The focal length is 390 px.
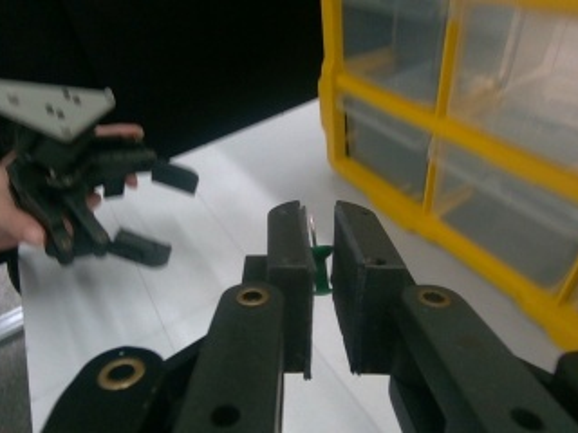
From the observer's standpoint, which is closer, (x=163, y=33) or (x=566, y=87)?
(x=566, y=87)

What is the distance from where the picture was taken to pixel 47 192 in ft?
0.913

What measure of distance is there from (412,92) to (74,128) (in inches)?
9.99

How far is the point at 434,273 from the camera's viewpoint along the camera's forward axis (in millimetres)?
335

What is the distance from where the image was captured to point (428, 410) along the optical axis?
6.6cm

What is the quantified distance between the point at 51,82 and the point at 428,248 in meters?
1.117

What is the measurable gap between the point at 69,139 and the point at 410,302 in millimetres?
284

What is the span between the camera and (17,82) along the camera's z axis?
1.014 metres

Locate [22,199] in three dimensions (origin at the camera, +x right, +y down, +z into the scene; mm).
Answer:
(-188, -12, 273)

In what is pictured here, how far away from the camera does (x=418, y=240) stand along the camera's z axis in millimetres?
363

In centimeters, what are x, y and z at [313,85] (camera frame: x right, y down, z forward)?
(9.4, -50.6, 151.6)

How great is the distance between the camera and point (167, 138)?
1307mm

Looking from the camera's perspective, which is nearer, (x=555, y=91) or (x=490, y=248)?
(x=555, y=91)

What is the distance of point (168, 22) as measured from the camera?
112.6 cm

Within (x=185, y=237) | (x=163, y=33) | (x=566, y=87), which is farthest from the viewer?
(x=163, y=33)

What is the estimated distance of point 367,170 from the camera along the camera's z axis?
0.414 m

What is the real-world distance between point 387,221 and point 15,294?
142.5 cm
